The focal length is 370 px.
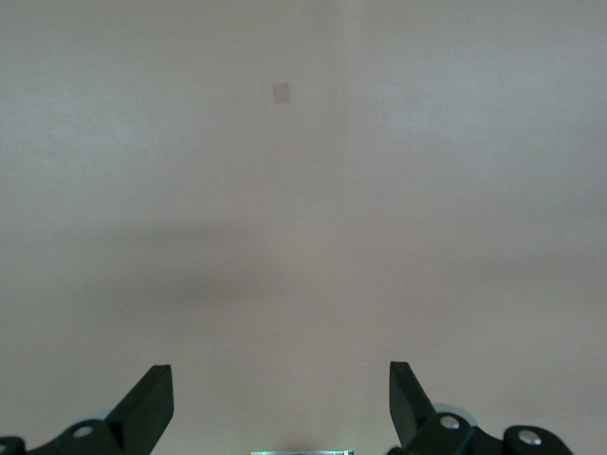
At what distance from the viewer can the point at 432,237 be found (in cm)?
60.0

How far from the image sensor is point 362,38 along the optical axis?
0.541m

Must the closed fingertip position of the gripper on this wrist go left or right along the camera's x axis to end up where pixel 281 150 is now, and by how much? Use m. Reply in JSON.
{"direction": "left", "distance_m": 0.029}

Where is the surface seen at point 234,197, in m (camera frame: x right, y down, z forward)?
(-0.115, -0.055, 0.592)

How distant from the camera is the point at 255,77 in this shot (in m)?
0.555

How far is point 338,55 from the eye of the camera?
0.547 metres

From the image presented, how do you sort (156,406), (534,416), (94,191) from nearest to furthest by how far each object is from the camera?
(156,406), (94,191), (534,416)

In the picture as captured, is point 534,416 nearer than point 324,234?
No

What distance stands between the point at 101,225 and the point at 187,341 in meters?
0.245

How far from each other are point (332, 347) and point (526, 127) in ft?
1.557

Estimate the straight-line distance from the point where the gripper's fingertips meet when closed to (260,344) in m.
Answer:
0.501

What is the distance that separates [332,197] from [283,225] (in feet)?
0.300

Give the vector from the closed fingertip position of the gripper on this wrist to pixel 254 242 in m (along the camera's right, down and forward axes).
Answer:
(-0.075, -0.045, 0.442)

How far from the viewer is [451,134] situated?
56.7cm

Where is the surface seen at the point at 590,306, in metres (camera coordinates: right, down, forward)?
(0.483, 0.128, 0.620)

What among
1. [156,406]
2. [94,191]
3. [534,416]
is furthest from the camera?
[534,416]

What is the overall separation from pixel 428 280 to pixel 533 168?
241mm

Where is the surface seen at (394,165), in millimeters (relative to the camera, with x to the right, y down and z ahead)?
(138, -104, 578)

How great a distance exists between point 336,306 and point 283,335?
105mm

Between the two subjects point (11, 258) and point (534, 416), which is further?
point (534, 416)

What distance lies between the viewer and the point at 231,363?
25.59 inches

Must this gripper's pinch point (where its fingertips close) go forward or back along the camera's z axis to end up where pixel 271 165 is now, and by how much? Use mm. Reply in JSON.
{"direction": "forward", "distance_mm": 416}

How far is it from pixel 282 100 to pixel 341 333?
0.396 m

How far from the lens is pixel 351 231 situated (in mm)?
600

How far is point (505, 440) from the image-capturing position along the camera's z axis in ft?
0.325

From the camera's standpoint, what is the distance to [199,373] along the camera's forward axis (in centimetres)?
65.4

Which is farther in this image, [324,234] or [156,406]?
[324,234]
